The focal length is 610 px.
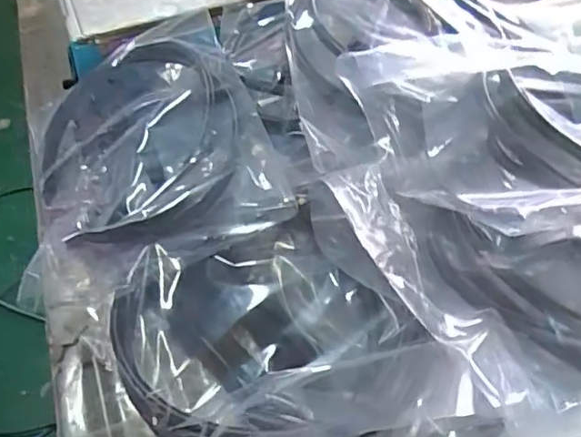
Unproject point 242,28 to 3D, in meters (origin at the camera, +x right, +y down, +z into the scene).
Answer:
(-0.056, -0.220, 0.709)

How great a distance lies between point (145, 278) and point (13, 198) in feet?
5.186

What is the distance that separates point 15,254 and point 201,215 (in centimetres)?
128.6

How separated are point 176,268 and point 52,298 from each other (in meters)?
0.125

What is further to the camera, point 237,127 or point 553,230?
point 237,127

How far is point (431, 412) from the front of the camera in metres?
0.412

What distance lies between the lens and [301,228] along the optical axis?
0.539 meters

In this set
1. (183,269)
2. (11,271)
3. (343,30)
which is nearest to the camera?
(183,269)

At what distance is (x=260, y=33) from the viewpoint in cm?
69.3

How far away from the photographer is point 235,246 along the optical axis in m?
0.538

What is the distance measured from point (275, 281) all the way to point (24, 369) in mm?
1257

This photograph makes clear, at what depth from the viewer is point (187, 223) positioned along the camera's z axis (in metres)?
0.540

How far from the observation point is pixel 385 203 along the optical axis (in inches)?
18.02

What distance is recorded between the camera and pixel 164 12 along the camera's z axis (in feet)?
2.633

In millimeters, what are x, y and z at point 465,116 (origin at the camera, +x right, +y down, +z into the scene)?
(153, -90, 543)

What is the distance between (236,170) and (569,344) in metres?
0.285

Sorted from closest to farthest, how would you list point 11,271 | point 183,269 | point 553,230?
1. point 553,230
2. point 183,269
3. point 11,271

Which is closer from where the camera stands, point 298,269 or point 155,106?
point 298,269

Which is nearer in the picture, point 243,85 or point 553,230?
point 553,230

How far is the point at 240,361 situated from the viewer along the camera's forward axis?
0.444 metres

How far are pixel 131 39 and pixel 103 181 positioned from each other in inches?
8.23

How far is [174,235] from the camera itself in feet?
1.763

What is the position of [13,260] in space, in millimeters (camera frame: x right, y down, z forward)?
(-748, 114, 1607)
